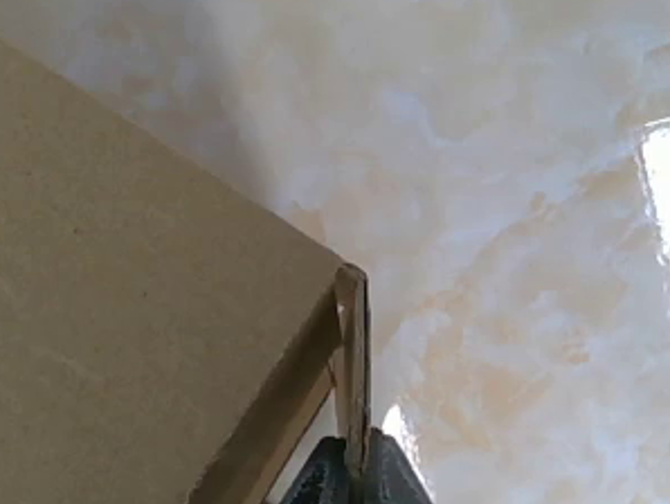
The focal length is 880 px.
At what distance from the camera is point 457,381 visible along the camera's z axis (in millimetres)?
297

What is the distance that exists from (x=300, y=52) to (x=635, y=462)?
0.582 ft

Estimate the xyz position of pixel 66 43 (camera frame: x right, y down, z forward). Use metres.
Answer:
(-0.089, -0.068, 0.304)

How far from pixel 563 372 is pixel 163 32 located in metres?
0.17

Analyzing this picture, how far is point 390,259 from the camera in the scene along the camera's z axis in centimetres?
29.7

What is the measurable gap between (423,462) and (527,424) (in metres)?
0.04

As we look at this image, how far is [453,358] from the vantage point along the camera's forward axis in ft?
0.97

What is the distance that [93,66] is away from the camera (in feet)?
1.00

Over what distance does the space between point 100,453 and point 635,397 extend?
0.20m

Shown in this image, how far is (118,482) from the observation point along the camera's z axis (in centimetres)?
14.1

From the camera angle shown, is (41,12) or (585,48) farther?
(41,12)

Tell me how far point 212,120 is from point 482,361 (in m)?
0.12

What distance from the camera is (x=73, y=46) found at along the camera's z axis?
304 millimetres

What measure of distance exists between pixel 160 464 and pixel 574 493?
7.74 inches

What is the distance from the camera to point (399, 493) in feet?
0.36

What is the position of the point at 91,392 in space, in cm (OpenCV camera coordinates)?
(-3.9, 2.3, 14.1)

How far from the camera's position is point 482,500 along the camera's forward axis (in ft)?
0.98

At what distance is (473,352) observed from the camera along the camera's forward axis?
0.970 feet

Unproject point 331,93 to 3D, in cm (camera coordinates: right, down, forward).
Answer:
(-0.1, -5.1, 29.5)
